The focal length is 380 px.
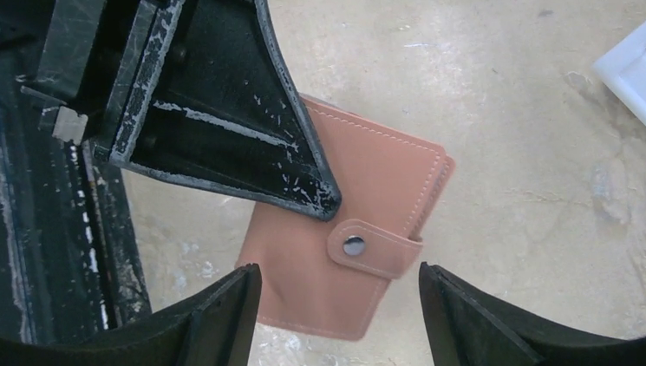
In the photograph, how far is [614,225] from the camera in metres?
0.260

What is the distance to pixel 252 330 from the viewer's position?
0.432ft

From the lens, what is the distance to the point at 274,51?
0.127 meters

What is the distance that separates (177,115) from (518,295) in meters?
0.255

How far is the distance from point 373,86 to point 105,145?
22.3 centimetres

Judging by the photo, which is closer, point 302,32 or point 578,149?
point 578,149

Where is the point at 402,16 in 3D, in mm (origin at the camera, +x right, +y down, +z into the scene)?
(66, -137, 307)

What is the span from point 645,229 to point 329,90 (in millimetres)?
258

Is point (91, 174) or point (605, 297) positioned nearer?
point (605, 297)

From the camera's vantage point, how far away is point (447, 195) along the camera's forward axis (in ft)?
0.920

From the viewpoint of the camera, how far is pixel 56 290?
311 millimetres

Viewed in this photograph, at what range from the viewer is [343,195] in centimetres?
16.0

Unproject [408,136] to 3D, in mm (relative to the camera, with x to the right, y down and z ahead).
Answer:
(36, -19, 154)

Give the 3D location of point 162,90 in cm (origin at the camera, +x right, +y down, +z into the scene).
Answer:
(-5.1, -2.9, 12.3)

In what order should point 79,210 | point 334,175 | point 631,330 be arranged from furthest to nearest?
1. point 79,210
2. point 631,330
3. point 334,175

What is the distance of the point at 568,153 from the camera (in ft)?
0.893

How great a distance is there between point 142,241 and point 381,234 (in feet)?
0.749

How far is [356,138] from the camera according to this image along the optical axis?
0.152 metres

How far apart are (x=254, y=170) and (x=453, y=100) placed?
205 mm

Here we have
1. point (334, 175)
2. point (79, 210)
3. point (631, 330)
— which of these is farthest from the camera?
point (79, 210)

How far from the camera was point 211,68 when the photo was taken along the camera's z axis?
128mm

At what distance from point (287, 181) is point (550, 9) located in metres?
0.280

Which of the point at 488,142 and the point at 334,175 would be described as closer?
the point at 334,175
